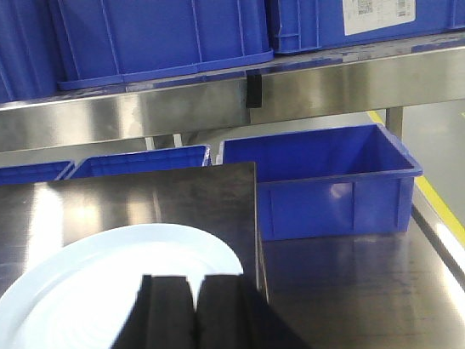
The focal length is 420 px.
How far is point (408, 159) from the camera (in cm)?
98.1
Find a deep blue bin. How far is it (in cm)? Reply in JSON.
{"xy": [188, 157], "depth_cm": 124.2}
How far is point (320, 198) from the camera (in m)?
1.04
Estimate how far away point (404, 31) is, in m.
0.64
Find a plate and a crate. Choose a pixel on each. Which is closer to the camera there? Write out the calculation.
Plate: at (52, 328), depth ≈ 31.4 cm
Crate: at (114, 42), depth ≈ 68.5 cm
Compare the depths: 31.4 < 68.5
Answer: plate
